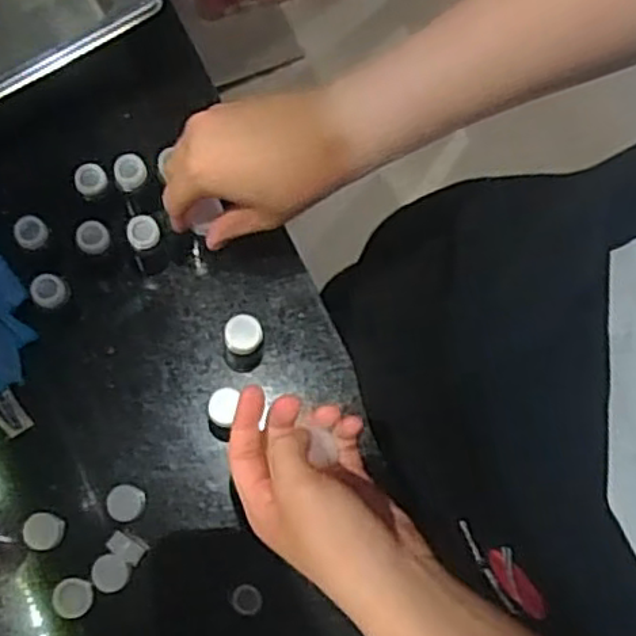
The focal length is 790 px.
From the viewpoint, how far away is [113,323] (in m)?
0.585

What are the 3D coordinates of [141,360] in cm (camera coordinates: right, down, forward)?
(-13.3, 3.2, 57.8)

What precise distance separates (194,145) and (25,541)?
0.296m

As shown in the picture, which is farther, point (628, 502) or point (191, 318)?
point (191, 318)

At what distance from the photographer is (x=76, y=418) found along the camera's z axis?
1.837 ft

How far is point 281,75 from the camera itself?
1.651 m

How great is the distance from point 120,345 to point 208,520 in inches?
5.75

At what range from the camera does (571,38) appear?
430mm

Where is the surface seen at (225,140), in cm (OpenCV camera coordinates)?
(-5.6, -10.5, 46.5)

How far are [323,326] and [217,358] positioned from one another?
0.083 m

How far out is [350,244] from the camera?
37.21 inches

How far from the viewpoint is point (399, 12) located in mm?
1774

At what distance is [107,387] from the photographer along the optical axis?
1.866 ft

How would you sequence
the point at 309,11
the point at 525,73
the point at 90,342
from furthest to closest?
the point at 309,11
the point at 90,342
the point at 525,73

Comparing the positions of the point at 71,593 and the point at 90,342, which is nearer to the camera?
the point at 71,593

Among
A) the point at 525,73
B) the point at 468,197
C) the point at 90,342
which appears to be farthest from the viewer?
the point at 468,197

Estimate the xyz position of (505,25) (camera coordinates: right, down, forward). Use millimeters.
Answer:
(96, -153, 431)

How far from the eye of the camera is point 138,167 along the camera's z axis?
21.82 inches

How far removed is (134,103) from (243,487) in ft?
1.126

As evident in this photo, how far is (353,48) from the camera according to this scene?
1.718 meters

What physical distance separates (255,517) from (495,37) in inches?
11.41

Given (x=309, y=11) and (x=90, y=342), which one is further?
(x=309, y=11)

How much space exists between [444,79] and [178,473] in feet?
1.043
